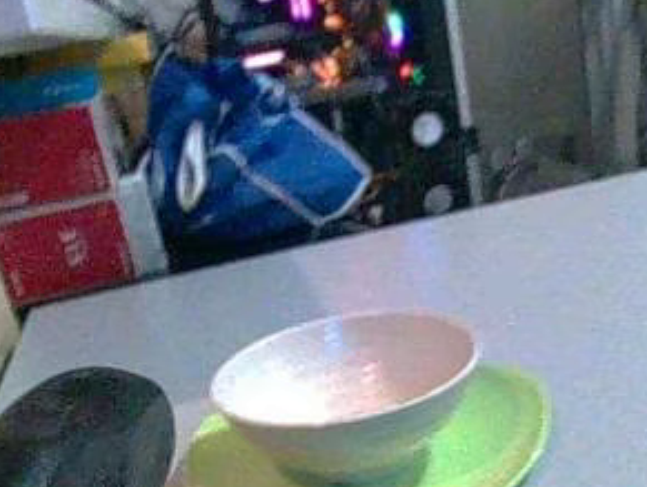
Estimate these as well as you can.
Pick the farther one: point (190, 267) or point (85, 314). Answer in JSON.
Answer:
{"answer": "point (190, 267)"}
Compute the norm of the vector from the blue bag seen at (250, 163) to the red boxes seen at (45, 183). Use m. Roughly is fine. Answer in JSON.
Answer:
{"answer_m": 0.23}
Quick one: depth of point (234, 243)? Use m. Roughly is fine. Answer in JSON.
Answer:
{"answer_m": 1.11}
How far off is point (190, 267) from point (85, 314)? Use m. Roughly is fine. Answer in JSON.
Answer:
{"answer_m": 0.19}
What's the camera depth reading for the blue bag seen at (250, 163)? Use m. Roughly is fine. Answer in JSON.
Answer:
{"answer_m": 1.10}
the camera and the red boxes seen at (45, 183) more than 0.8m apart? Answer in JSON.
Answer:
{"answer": true}
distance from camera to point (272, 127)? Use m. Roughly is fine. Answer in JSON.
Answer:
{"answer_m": 1.13}
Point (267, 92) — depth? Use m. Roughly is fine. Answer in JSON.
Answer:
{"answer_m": 1.17}
